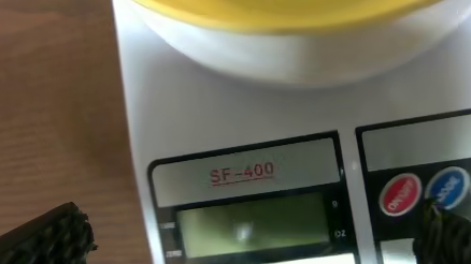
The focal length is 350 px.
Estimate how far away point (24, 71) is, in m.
0.160
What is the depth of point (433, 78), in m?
0.110
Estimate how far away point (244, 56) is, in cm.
10.8
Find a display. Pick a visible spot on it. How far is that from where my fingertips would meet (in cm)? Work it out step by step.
Where the fingertips would meet: at (250, 229), depth ~ 9.5 cm
Display: at (279, 222), depth ~ 11.9 cm
Ahead = object depth - fingertip depth = 11.9 - 9.5 = 2.4 cm
Right of the fingertips ~ 0.9 cm
Down from the fingertips ~ 0.6 cm
Straight-line distance = sqrt(ahead**2 + right**2 + down**2) = sqrt(2.4**2 + 0.9**2 + 0.6**2) = 2.6 cm
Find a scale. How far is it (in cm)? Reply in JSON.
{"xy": [288, 175], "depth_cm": 11.7}
